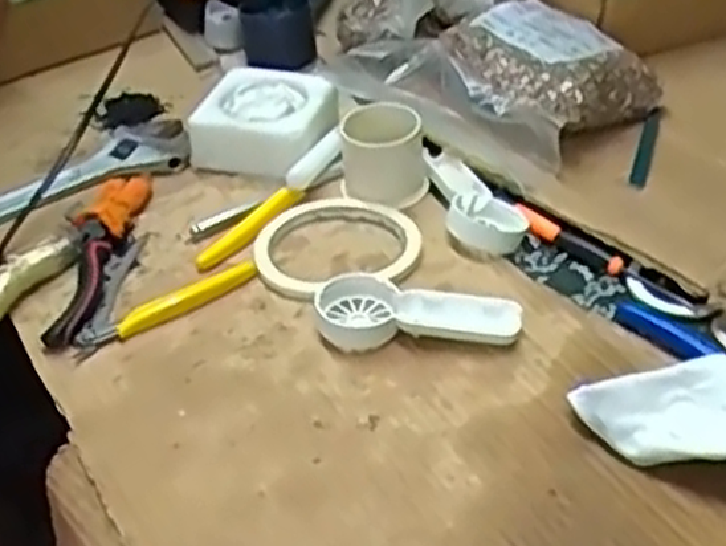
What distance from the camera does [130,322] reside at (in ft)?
1.917

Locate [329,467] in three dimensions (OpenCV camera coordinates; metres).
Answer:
(-0.017, 0.097, 0.504)

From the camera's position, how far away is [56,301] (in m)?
0.603

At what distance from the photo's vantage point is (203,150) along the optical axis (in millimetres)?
689

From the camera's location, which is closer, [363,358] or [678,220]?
[363,358]

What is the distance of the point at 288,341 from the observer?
1.869 feet

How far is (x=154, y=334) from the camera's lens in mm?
578

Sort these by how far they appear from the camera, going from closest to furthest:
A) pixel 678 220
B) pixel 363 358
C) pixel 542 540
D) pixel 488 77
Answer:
pixel 542 540
pixel 363 358
pixel 678 220
pixel 488 77

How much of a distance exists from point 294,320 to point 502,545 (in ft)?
0.601

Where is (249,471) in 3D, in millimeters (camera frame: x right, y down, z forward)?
(-56, 98, 498)

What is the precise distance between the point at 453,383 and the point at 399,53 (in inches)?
11.04

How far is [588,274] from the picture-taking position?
0.614 meters

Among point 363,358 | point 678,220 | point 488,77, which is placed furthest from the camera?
point 488,77

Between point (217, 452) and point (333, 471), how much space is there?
0.194 feet

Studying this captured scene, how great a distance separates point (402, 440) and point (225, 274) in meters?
0.163

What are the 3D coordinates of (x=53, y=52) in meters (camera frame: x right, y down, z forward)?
(-0.248, -0.177, 0.799)

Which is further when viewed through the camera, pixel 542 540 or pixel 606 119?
pixel 606 119

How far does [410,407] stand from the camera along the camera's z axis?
53.1cm

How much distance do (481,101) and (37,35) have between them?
0.353 metres

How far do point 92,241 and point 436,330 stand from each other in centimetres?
22.5

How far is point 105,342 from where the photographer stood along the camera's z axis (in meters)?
0.575

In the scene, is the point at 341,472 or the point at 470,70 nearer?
the point at 341,472

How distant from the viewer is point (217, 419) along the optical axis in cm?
52.6
